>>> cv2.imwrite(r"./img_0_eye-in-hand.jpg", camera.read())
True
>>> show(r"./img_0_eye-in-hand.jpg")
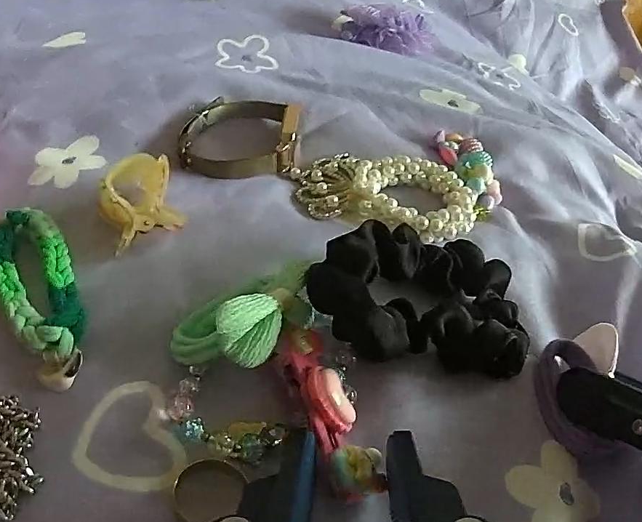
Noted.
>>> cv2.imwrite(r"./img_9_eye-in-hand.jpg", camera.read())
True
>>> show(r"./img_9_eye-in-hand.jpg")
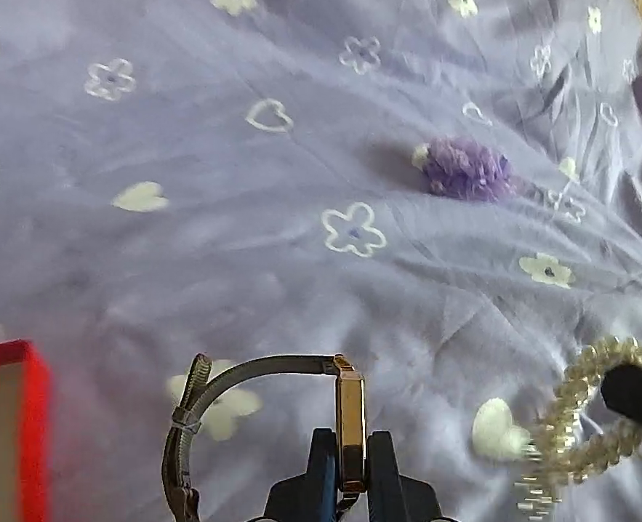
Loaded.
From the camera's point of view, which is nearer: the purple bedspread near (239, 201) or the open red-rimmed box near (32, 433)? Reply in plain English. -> Depth-wise, of the purple bedspread near (239, 201) and the open red-rimmed box near (32, 433), the nearer is the open red-rimmed box.
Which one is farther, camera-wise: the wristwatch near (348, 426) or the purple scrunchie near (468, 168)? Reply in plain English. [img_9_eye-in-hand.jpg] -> Of the wristwatch near (348, 426) and the purple scrunchie near (468, 168), the one with the larger depth is the purple scrunchie.
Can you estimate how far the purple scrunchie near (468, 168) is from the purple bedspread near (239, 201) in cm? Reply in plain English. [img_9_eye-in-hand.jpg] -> In the real scene, the purple bedspread near (239, 201) and the purple scrunchie near (468, 168) are separated by 17.8 cm, point to point.
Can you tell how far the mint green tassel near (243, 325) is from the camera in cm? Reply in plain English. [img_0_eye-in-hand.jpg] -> Along the camera's viewing axis, the mint green tassel near (243, 325) is 12.8 cm out.
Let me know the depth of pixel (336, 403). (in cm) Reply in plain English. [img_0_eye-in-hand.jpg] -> The depth at pixel (336, 403) is 12.3 cm.
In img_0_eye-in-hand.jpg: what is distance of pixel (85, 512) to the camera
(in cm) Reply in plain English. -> Measured from the camera, pixel (85, 512) is 10.1 cm away.
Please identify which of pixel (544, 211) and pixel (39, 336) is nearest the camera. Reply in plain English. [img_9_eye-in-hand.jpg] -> Of the two, pixel (544, 211) and pixel (39, 336), the one nearest the camera is pixel (39, 336).
